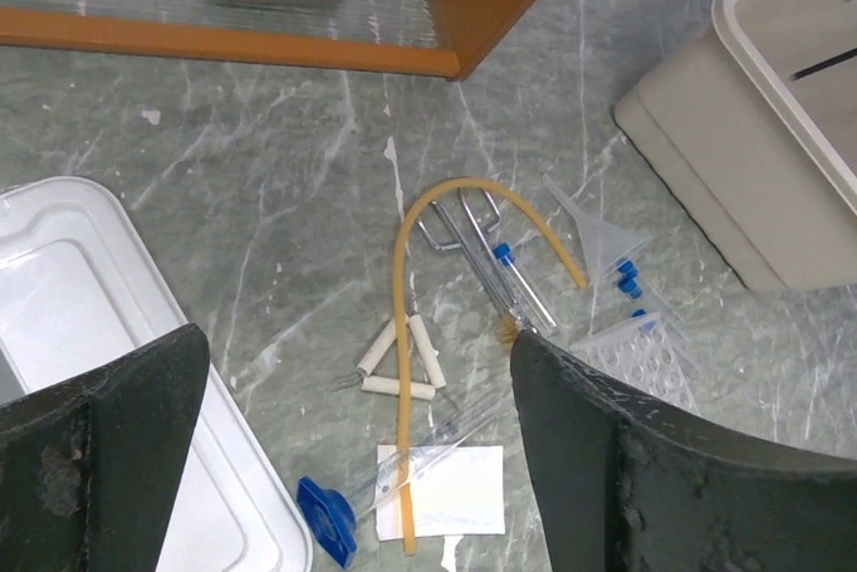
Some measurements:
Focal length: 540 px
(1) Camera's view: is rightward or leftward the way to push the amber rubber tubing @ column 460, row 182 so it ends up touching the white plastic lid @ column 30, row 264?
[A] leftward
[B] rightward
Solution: [A] leftward
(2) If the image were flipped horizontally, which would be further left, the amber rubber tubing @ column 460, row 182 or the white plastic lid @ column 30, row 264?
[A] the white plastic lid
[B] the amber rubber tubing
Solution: [B] the amber rubber tubing
